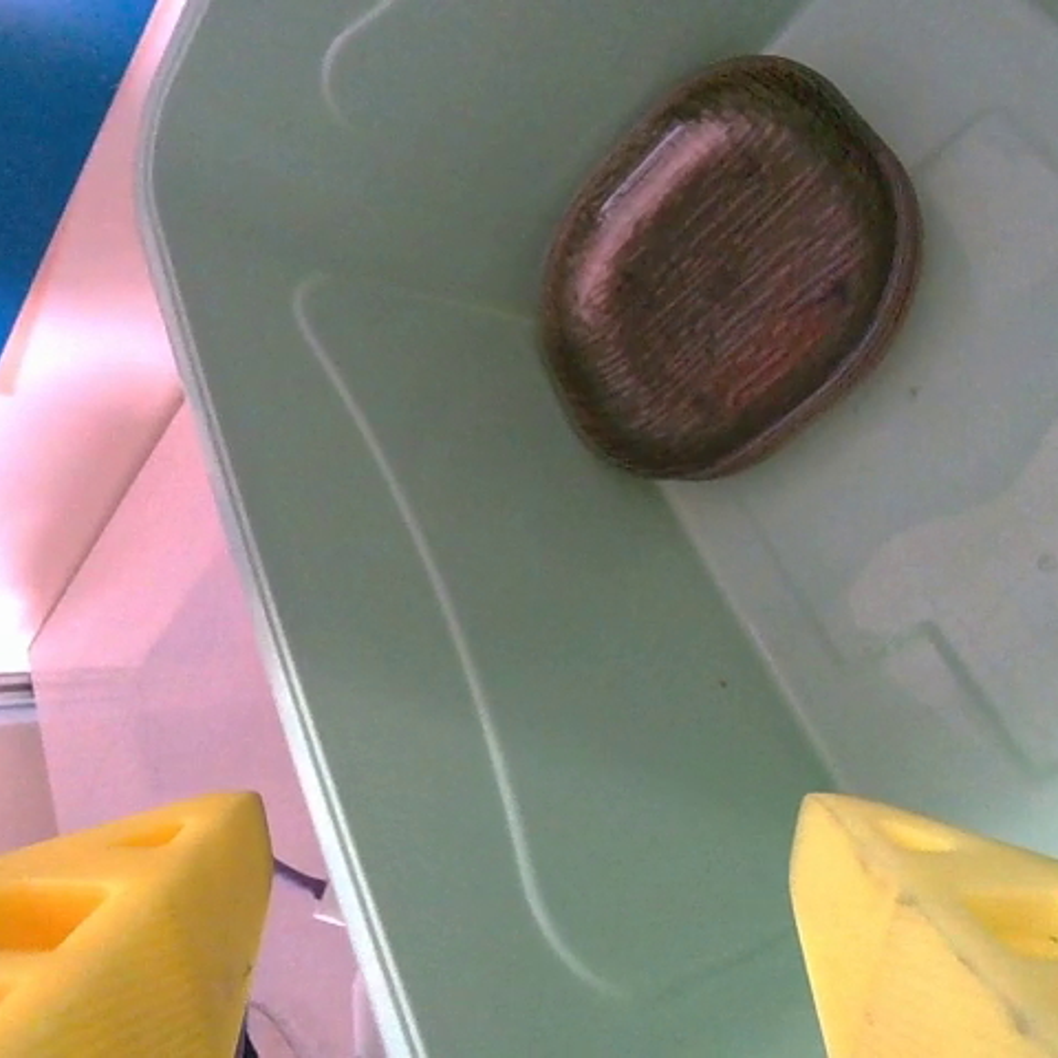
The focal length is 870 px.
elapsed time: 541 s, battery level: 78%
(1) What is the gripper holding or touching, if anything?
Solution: Nothing, it's open and empty
(2) Find the distance between the mint-green plastic bin at [393, 662] and the object at [735, 265]. Answer in millimeters.
Solution: 208 mm
(3) How far is the object at [735, 265] from where the picture was taken? Answer in millimeters.
Solution: 332 mm
(4) Estimate the object at [735, 265]'s real width, not how big it looks in the image. Answer in millimeters.
Solution: 147 mm
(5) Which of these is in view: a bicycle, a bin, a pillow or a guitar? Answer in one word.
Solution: Bin
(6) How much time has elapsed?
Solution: The elapsed time is 541 s.
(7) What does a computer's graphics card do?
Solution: A graphics card processes and produces the images shown on a computer's screen.
(8) From this vantage point, how far off is the mint-green plastic bin at [393, 662]? Answer in millimeters.
Solution: 223 mm
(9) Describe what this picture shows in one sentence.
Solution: Two yellow gripper fingers are positioned over a pale green plastic bin with a shiny, dark brown rounded object inside it.
